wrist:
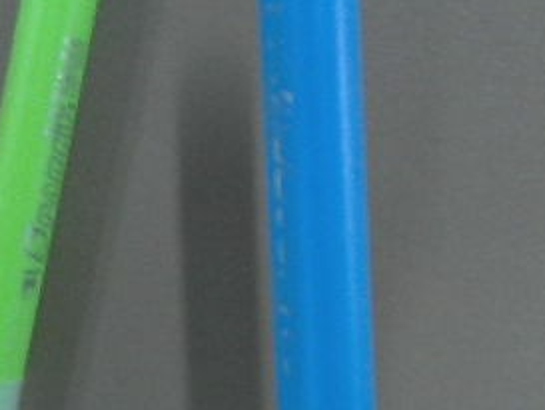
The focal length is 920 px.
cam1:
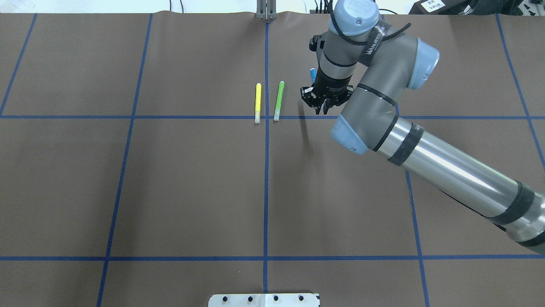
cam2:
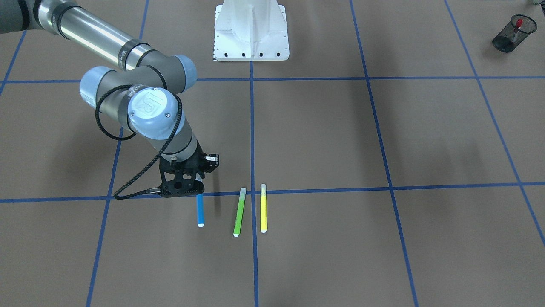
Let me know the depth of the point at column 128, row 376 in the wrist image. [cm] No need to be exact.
Estimated at 20 cm.
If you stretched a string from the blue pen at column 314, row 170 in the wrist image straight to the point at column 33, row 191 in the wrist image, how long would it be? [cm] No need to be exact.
About 8 cm apart.
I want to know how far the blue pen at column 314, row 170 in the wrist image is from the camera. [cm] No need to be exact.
I'd estimate 13 cm.
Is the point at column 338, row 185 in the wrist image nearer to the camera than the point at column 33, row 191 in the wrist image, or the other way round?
That would be the point at column 338, row 185 in the wrist image.
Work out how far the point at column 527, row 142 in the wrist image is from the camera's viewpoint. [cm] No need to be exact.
Maybe 20 cm.
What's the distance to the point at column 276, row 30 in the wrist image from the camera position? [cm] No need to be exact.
Maybe 13 cm.
